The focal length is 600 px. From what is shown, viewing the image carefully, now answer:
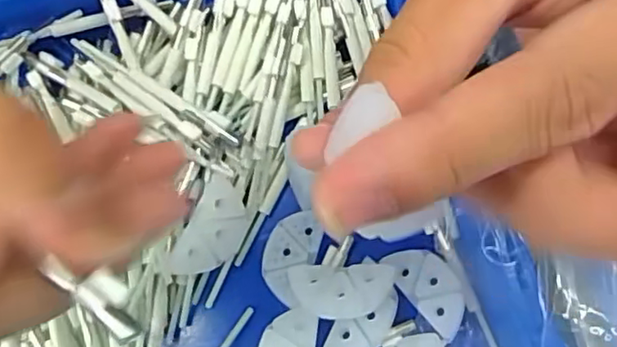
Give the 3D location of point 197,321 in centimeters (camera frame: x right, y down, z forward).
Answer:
(-4.2, 5.7, 24.2)

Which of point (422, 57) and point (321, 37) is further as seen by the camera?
point (321, 37)

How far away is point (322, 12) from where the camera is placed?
0.805ft

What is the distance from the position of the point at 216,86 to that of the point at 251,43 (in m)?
0.022

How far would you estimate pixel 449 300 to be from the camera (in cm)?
21.9

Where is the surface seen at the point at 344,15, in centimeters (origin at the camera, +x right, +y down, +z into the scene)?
(1.5, -6.4, 24.9)

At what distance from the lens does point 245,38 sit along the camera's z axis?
0.820ft

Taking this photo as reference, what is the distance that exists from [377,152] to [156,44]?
18.4 centimetres

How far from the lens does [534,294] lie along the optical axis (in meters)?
0.197

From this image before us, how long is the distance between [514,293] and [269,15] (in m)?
0.144

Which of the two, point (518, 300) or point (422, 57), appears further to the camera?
point (518, 300)

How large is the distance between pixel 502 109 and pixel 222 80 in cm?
16.5

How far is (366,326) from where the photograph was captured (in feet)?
0.732

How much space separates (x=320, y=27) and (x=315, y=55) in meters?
0.011

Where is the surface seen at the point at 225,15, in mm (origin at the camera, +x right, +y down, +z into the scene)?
(-32, -63, 251)

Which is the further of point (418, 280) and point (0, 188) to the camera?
point (418, 280)

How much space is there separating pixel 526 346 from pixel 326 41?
0.456ft

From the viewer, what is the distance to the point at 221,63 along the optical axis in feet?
0.818

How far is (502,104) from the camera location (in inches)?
3.89

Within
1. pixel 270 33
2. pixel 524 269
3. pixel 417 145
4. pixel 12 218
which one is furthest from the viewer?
pixel 270 33

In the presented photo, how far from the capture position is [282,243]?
240 mm

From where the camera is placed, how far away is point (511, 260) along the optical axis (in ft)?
0.668

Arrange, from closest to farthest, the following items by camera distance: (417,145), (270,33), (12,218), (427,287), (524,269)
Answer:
(417,145)
(12,218)
(524,269)
(427,287)
(270,33)
